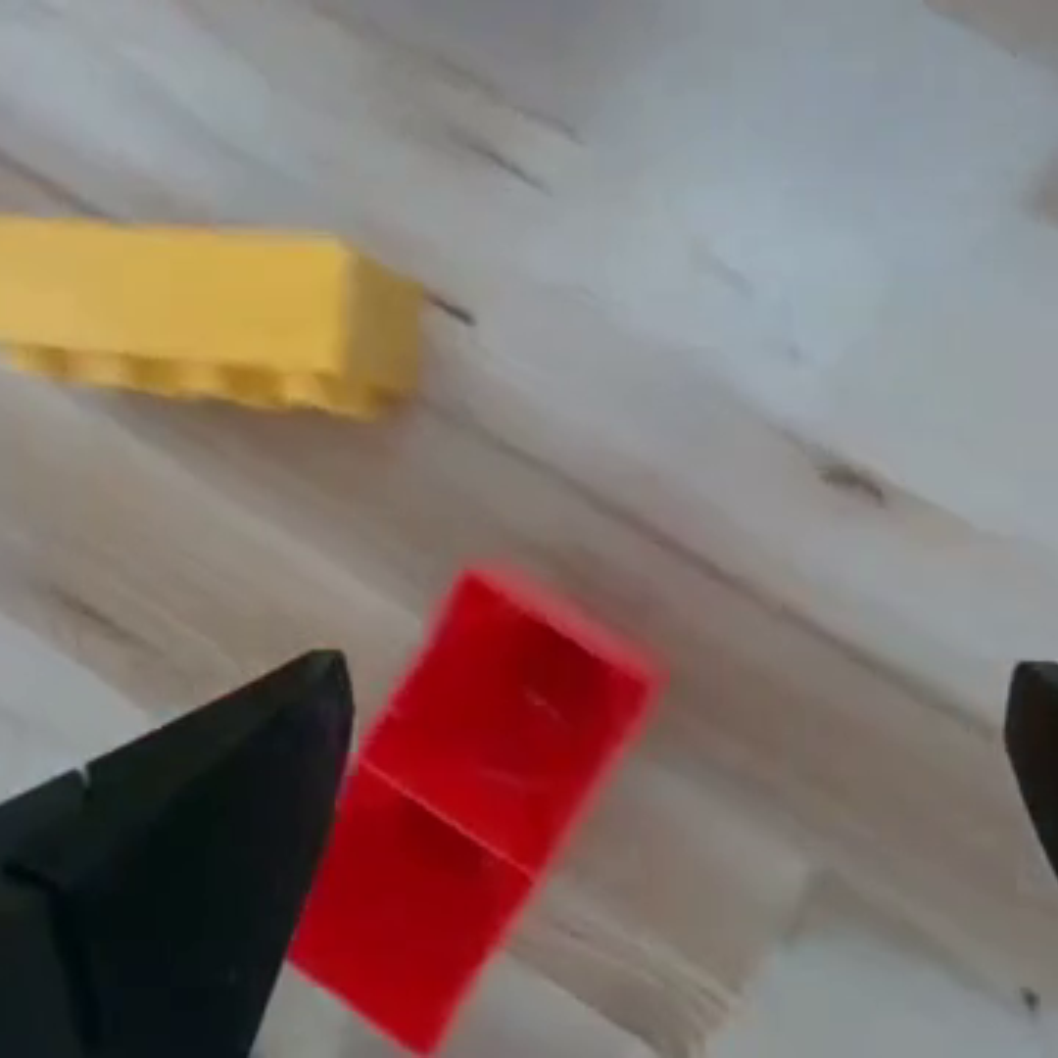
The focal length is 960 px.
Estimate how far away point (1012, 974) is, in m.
0.158
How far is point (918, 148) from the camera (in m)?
0.158
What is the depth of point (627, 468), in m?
0.166
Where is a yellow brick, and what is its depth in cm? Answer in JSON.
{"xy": [251, 318], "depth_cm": 14.3}
